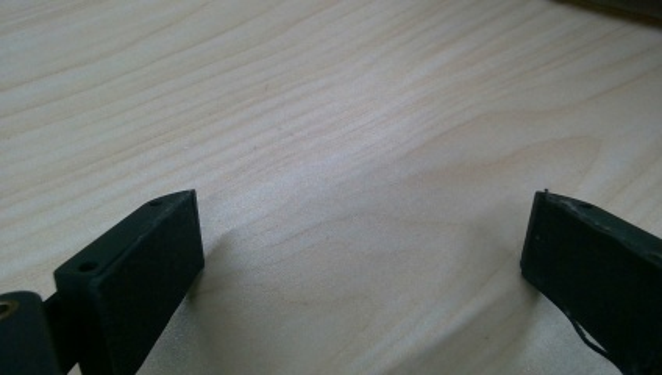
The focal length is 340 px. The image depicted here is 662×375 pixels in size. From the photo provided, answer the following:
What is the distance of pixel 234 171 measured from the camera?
113mm

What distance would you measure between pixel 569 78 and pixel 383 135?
77 millimetres

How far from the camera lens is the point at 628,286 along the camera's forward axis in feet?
0.199

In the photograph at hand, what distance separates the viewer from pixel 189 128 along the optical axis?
0.396ft

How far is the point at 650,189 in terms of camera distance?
107 mm

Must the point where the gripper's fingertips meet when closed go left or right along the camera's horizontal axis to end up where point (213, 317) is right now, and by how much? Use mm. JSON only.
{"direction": "left", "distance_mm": 42}

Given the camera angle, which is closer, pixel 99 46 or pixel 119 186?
pixel 119 186

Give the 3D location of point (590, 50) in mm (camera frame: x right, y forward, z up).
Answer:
(104, 134, 55)

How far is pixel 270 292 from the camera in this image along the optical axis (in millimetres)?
95

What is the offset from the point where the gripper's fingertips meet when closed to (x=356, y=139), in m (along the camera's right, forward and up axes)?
(-0.001, 0.004, 0.024)

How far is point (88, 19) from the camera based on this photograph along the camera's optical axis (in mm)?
148

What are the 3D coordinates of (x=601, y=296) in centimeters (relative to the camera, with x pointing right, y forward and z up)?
(5.3, 6.6, -2.1)

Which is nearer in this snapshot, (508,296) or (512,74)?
(508,296)

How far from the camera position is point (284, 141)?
118 mm

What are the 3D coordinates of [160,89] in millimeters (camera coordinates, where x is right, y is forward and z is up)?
(-65, 129, 37)

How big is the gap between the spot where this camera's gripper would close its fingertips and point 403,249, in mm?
21

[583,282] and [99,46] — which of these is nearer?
[583,282]

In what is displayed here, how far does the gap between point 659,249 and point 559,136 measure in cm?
6.6

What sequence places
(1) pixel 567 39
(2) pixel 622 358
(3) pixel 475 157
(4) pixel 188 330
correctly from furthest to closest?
(1) pixel 567 39
(3) pixel 475 157
(4) pixel 188 330
(2) pixel 622 358

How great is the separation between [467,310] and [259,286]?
58 mm

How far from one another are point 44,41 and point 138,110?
0.063 metres

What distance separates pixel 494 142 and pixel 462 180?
19 mm

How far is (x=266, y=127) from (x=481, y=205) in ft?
0.251

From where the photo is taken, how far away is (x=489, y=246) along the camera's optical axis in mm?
100

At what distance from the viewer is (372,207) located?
0.348ft

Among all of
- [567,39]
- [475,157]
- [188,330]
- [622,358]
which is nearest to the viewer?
[622,358]

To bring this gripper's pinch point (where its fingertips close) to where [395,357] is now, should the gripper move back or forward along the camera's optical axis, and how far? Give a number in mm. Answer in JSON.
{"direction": "back", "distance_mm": 26}
